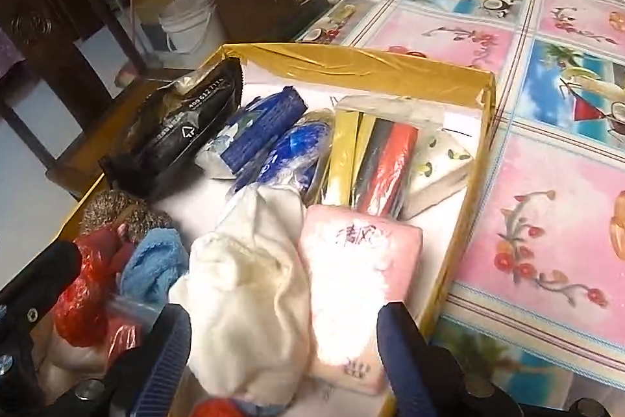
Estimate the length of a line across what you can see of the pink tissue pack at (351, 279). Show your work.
Physical size ≈ 7.2 cm
Edge pixels: (326, 381), (368, 214)
Size in the image = √((368 - 326)² + (381 - 214)²) = 172 px
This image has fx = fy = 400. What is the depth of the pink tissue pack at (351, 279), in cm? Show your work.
Distance = focal length × physical size / size in the image = 400 × 7.2 / 172 = 16.7 cm
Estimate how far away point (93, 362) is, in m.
0.20
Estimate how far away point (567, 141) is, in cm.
21.8
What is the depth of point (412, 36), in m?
0.33
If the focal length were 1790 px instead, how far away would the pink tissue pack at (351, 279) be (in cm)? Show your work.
Distance = focal length × physical size / size in the image = 1790 × 7.2 / 172 = 74.9 cm
